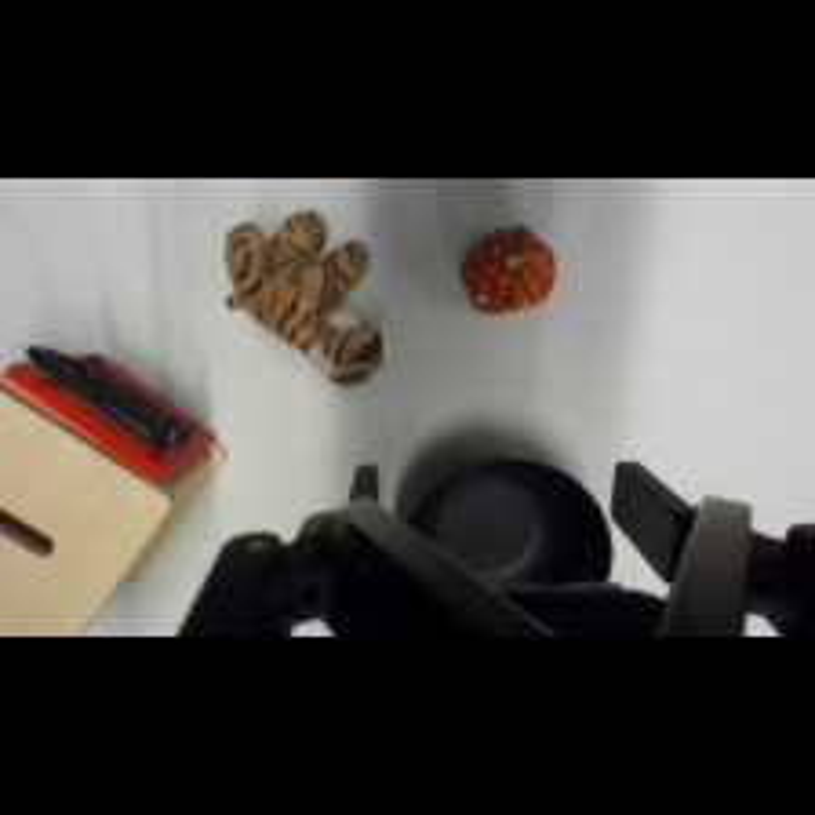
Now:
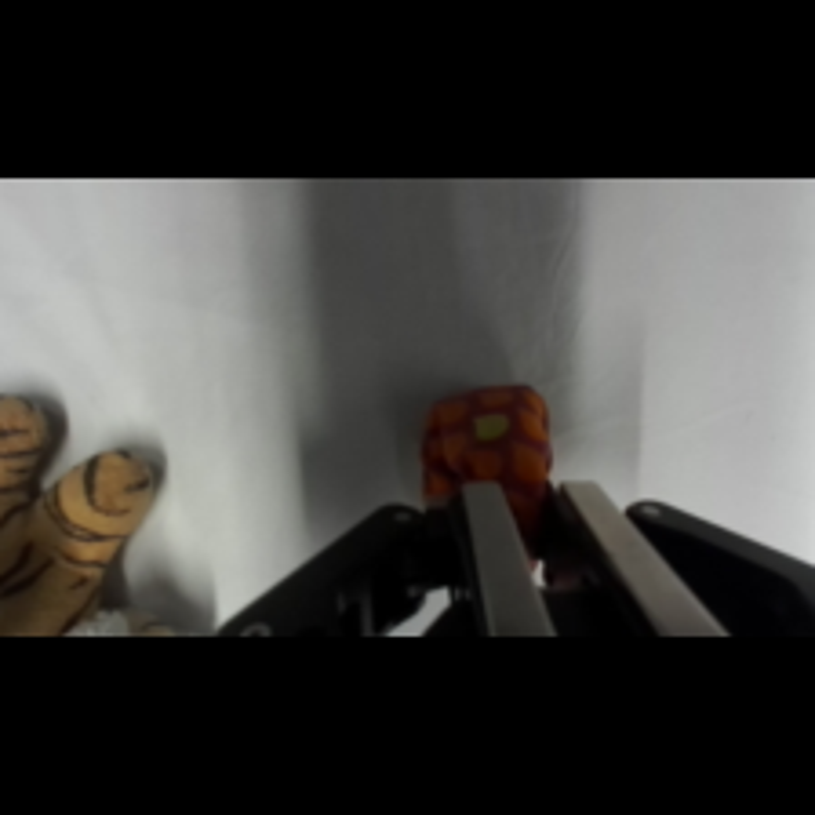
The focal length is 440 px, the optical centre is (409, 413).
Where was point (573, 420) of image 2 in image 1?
[558, 256]
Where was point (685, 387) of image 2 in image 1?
[614, 245]
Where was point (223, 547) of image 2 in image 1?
[389, 302]
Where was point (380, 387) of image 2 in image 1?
[470, 230]
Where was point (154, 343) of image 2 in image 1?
[372, 199]
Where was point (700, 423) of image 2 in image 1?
[620, 264]
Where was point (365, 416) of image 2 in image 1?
[461, 243]
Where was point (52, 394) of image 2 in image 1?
[324, 218]
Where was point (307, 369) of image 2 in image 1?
[438, 218]
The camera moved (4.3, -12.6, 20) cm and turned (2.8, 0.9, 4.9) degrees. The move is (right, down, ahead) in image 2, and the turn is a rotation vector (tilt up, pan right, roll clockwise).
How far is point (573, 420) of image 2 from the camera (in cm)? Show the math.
Same point in image 1: (558, 256)
Lens distortion: small
With the camera's turn undone = (558, 256) rotated by (-2.8, -0.9, -4.9) degrees = (535, 269)
Disparity in y = 269 − 420 = -151 px
Pixels from centre = 269 − 413 = -144 px
Depth = (focal length × move down − pixels from centre × move ahead) ÷ disparity = (440 × (-12.6) − (-144) × 20) ÷ (-151) = (-5544 − (-2880)) ÷ (-151) = -2664 ÷ (-151) = 17.6 cm
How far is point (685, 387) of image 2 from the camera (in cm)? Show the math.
Same point in image 1: (614, 245)
Lens distortion: small
With the camera's turn undone = (614, 245) rotated by (-2.8, -0.9, -4.9) degrees = (588, 254)
Disparity in y = 254 − 387 = -133 px
Pixels from centre = 254 − 413 = -159 px
Depth = (focal length × move down − pixels from centre × move ahead) ÷ disparity = (440 × (-12.6) − (-159) × 20) ÷ (-133) = (-5544 − (-3180)) ÷ (-133) = -2364 ÷ (-133) = 17.8 cm
